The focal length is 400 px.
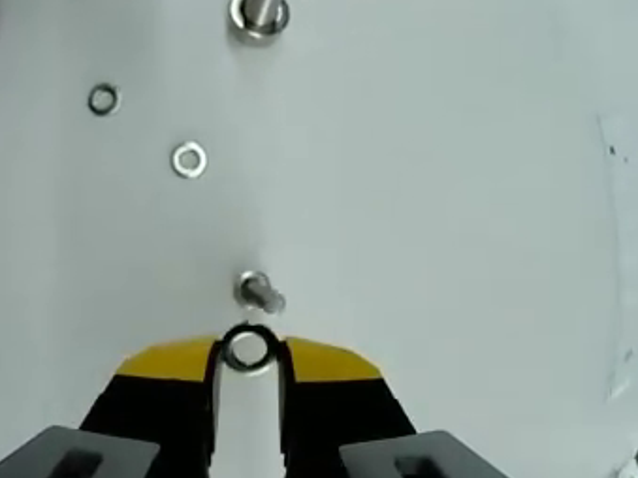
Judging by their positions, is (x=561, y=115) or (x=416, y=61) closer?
(x=416, y=61)

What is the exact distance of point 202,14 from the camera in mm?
208

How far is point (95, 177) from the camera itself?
0.189 meters

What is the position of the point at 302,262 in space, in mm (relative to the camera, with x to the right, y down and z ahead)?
(-9, 13, 223)

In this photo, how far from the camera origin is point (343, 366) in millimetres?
97

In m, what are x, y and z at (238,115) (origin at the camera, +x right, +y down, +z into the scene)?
(-0.045, -0.069, 0.214)

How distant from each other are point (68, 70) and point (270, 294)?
0.172 meters

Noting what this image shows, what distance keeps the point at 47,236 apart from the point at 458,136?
266 millimetres

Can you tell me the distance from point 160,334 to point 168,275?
0.033 m

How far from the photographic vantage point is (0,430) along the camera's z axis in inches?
6.56

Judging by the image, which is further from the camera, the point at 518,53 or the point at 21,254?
the point at 518,53

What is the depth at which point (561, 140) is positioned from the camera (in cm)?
30.0

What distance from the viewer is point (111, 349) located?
191 millimetres

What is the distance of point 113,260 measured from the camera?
0.192 metres

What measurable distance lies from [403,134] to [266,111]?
90 millimetres

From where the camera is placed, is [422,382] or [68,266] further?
[422,382]

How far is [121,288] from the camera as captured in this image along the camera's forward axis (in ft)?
0.633

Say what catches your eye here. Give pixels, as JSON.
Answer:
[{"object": "washer", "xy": [234, 350]}, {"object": "small bolt", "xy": [264, 290]}]
